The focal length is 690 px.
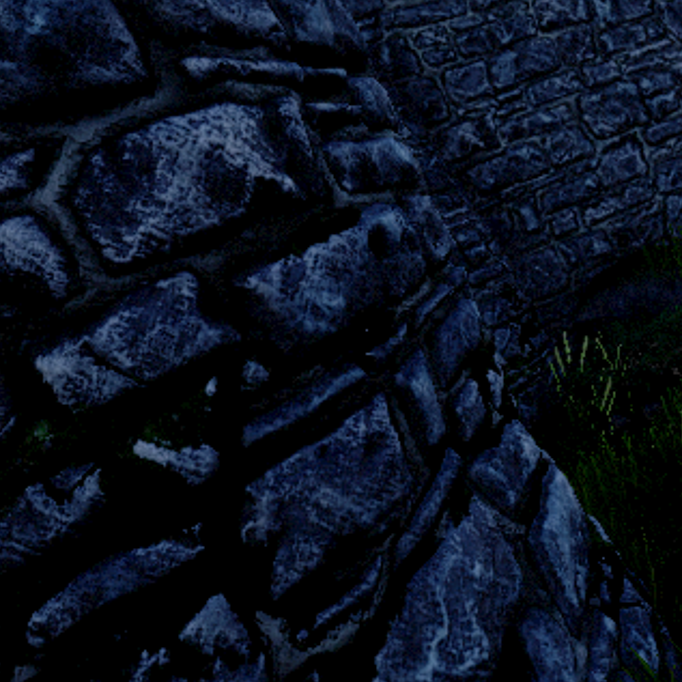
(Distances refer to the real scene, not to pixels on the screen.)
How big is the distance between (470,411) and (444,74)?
27.0ft

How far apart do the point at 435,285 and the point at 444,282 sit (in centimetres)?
17

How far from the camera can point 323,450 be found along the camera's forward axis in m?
2.52

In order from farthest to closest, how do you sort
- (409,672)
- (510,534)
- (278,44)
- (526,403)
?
(526,403) → (510,534) → (278,44) → (409,672)

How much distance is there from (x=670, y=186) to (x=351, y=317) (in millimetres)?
10130

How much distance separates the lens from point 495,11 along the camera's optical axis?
34.0ft

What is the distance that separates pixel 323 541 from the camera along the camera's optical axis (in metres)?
2.48

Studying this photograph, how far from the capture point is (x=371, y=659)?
248 centimetres

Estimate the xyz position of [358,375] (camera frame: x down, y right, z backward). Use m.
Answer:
(0.12, 0.09, -2.60)

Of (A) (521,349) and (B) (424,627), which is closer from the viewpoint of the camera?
(B) (424,627)

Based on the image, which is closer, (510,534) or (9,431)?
(9,431)

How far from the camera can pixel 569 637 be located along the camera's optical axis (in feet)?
10.7

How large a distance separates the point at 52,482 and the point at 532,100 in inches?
396

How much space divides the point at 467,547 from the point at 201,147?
1905 mm

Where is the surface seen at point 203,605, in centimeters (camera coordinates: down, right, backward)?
(83, -40, -232)

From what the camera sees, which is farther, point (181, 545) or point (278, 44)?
point (278, 44)

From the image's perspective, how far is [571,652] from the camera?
3.11 metres

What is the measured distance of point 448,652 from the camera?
2585 mm

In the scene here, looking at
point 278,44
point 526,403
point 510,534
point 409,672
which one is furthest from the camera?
point 526,403

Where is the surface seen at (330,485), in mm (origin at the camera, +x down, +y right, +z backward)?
(505, -12, -2499)

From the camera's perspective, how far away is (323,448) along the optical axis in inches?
99.4

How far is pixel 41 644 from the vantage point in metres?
2.19

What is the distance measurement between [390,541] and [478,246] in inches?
281
